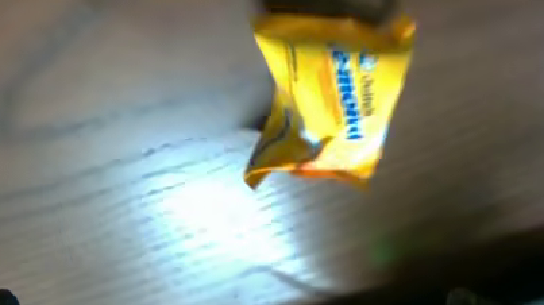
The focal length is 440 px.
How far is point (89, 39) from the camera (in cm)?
18.4
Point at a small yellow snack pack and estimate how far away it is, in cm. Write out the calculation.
Position in the image: (328, 97)
Edges: (325, 178), (335, 16)
Span in pixels = √((335 - 325)² + (178 - 16)²) = 162 px
Actual span ≈ 6.2 cm
Distance = focal length · actual span / span in pixels = 440 · 6.2 / 162 = 16.8 cm
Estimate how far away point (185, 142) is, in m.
0.201
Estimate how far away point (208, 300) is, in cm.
23.2
